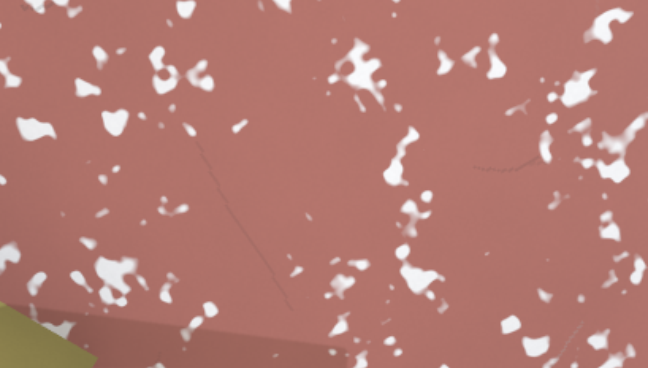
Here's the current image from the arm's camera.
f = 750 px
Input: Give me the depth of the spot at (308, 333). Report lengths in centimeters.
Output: 16
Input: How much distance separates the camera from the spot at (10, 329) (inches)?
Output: 6
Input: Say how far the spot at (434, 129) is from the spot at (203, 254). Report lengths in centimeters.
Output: 5
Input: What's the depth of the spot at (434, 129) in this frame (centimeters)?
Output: 15
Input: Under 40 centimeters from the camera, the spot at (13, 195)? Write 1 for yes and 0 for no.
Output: 1
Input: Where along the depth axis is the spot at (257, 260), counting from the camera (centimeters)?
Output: 15
